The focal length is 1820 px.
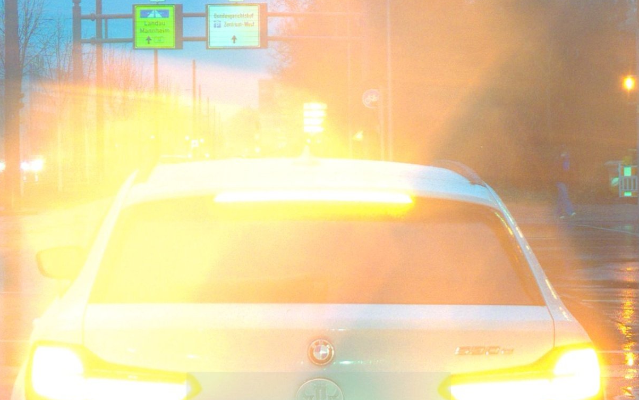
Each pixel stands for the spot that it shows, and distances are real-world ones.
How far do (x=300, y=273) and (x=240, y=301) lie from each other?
18 centimetres

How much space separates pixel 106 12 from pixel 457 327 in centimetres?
6485

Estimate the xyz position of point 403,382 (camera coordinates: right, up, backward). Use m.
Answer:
(0.23, -0.48, -4.89)

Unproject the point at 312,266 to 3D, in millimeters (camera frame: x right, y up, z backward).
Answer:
(-18, -177, -4899)

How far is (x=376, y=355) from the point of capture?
16.0 feet

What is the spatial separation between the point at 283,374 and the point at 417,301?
0.41m

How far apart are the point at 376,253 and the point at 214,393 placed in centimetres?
57

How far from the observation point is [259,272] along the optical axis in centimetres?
492

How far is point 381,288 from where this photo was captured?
4.91m

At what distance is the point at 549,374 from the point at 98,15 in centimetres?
6515

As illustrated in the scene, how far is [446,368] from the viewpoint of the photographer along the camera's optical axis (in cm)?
488

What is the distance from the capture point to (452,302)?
4.91 meters

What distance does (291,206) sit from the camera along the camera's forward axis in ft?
16.8

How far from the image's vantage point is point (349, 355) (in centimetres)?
488

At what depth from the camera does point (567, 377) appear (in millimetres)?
4971

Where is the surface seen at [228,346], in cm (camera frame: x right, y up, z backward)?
(-24, -39, -486)

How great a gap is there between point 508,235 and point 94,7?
213ft

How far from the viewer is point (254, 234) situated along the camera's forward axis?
16.2 feet
